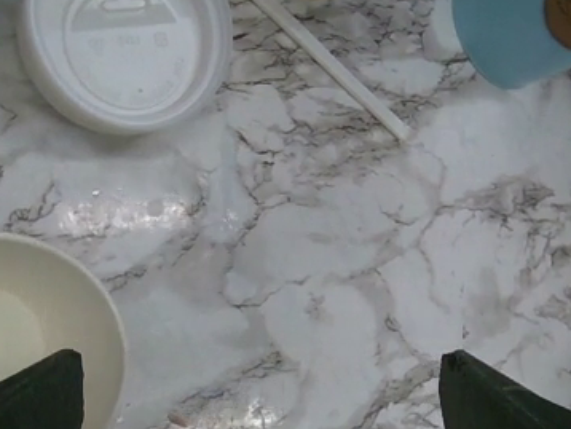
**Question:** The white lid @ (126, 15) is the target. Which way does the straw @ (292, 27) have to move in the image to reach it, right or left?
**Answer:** left

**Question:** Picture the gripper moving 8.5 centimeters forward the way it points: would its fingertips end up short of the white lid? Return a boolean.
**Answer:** true

